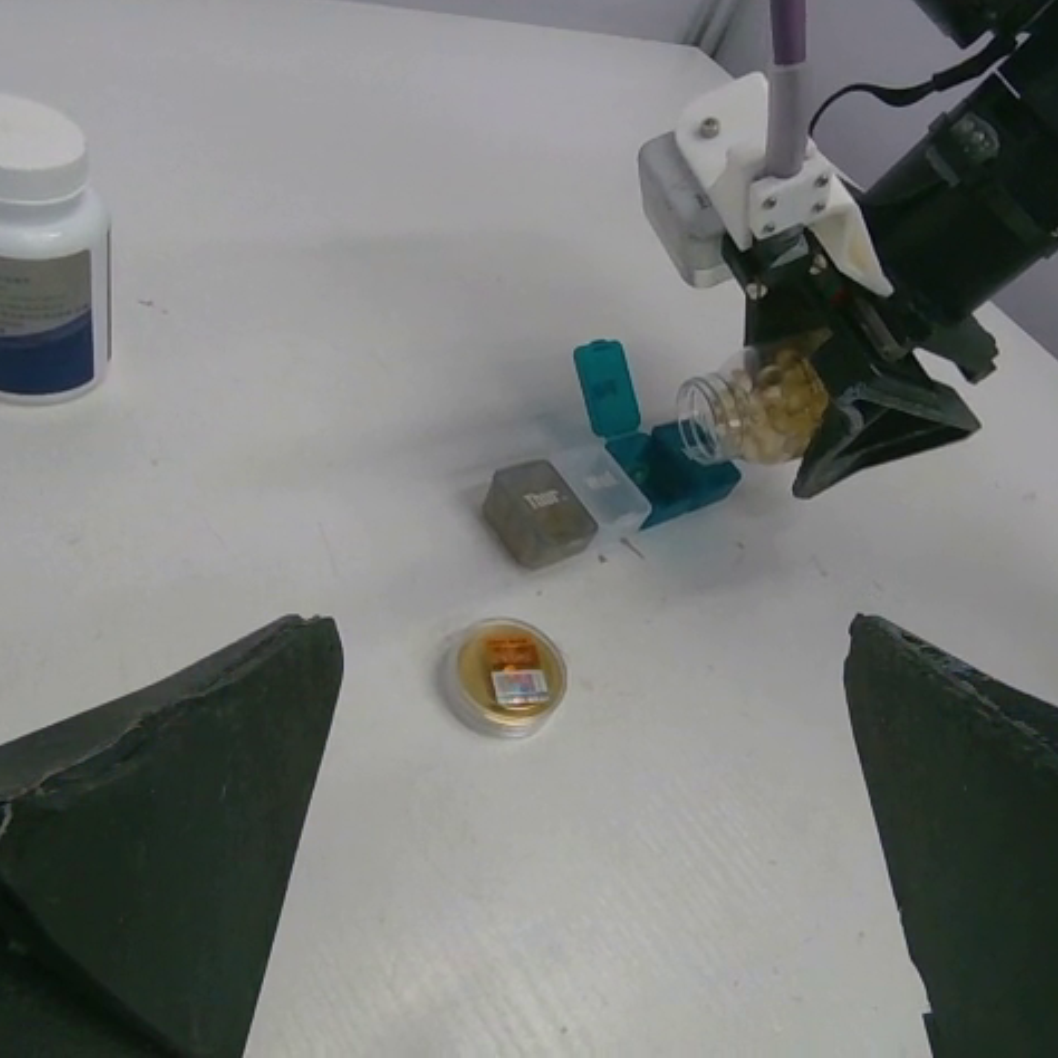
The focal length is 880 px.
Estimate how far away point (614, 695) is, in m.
0.312
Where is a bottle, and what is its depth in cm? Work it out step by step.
Location: (12, 215)
Edges: (10, 96), (15, 399)
Size in the image = sqrt((15 - 10)**2 + (399 - 96)**2) = 303 px
True size ~ 9.3 cm
Distance from the camera = focal length * true size / size in the image = 880 * 9.3 / 303 = 27.0 cm
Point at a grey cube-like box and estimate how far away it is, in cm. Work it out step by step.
Location: (532, 510)
Edges: (503, 469), (568, 557)
Size in the image = sqrt((568 - 503)**2 + (557 - 469)**2) = 109 px
True size ~ 4.1 cm
Distance from the camera = focal length * true size / size in the image = 880 * 4.1 / 109 = 33.1 cm
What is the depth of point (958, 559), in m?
0.449
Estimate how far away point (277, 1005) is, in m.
0.212
